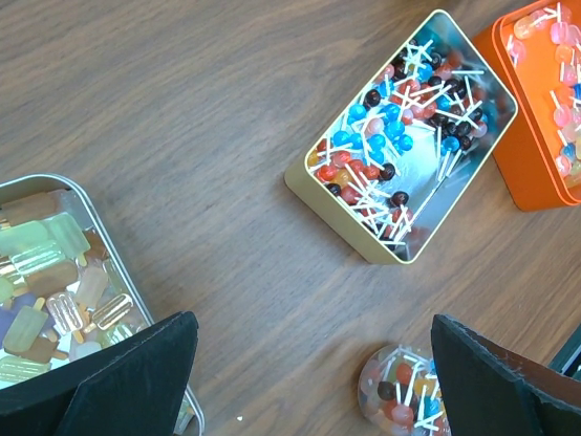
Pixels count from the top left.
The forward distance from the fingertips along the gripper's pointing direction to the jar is 1.6 inches.
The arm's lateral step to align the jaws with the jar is 2.2 inches to the right.
